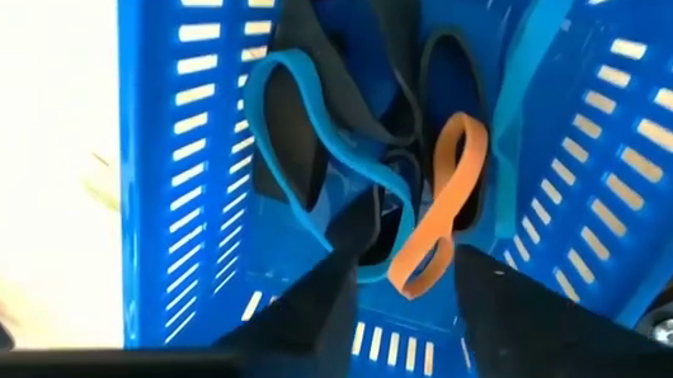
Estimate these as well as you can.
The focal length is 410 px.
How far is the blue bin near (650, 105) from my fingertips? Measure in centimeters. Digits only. 6.6
